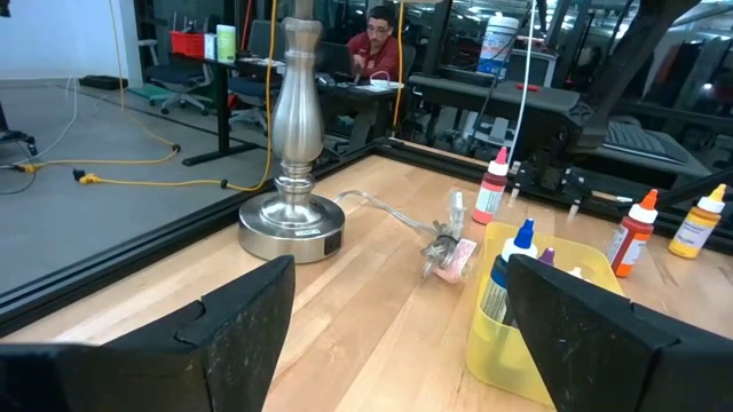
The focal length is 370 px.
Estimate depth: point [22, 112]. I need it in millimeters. 2775 mm
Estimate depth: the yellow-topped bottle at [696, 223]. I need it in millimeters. 555 mm
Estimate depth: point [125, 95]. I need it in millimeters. 3594 mm
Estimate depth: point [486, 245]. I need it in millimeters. 417 mm
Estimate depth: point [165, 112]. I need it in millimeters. 3320 mm
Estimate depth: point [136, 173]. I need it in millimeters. 2173 mm
